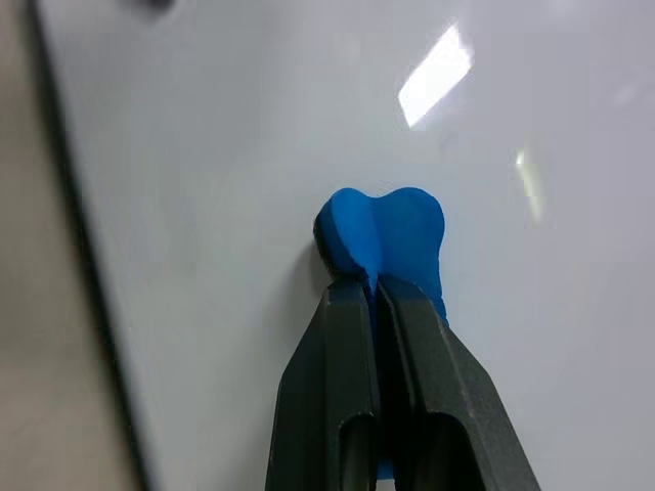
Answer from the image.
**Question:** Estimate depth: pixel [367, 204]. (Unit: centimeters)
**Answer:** It's roughly 11 cm from the lens.

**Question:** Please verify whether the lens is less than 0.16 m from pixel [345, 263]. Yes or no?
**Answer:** yes

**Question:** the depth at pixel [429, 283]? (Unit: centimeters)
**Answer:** It's about 10 cm away.

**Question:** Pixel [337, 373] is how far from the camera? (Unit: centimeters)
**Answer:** Roughly 6 cm.

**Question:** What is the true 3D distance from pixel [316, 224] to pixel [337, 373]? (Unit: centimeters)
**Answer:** Looks like 5 cm.

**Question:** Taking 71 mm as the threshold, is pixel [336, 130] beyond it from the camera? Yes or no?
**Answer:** yes

